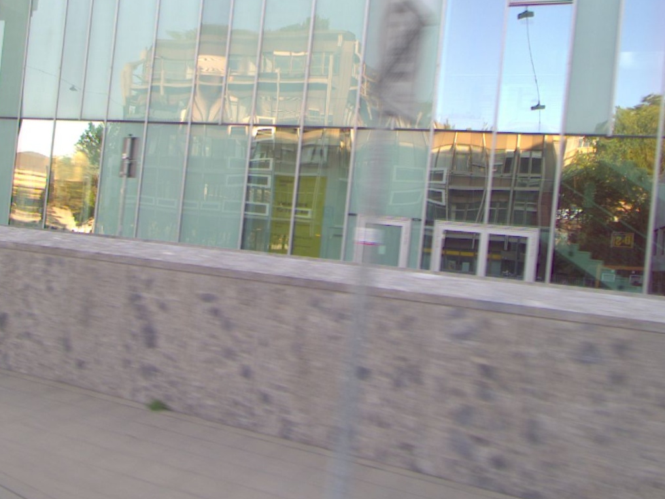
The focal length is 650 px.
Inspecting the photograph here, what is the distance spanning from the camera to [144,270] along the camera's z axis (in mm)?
5292

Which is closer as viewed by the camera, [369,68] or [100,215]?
[369,68]

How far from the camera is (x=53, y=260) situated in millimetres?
5570

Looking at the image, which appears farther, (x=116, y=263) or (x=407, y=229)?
(x=407, y=229)

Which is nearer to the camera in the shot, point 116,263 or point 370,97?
point 370,97

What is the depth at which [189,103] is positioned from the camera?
18579 mm

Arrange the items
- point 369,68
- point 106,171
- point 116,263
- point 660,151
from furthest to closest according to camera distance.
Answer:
point 106,171
point 660,151
point 116,263
point 369,68

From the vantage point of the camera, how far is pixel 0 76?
20.6m

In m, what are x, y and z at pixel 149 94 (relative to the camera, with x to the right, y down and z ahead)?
(-5.55, -4.50, 18.97)

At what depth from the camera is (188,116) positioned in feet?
60.9

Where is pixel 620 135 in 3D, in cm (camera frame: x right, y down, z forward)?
(646, -248, 1533)

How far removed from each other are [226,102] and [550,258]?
31.2ft

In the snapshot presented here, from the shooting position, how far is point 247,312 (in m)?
5.01

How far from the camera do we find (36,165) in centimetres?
2080

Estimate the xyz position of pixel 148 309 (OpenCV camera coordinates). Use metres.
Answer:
(-1.54, 0.48, 5.25)

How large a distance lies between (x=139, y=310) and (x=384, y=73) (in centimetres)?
316

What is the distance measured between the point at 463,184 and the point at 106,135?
133ft

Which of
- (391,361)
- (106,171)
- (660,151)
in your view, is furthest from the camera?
(106,171)

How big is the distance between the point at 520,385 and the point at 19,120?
20.3m

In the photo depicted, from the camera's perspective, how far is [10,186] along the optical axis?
66.8 feet

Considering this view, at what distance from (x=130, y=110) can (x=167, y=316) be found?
1546cm

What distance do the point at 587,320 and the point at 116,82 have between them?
1801cm

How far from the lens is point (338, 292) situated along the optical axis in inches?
189
